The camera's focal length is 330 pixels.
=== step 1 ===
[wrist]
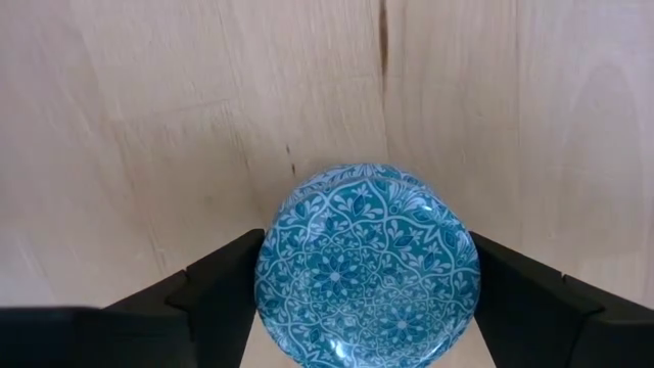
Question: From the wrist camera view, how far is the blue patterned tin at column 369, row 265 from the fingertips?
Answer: about 25 mm

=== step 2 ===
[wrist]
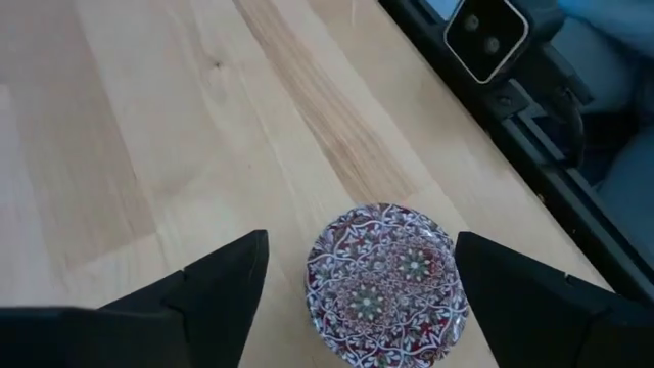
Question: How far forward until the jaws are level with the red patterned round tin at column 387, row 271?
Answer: about 8 mm

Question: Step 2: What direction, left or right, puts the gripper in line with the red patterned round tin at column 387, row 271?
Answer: right

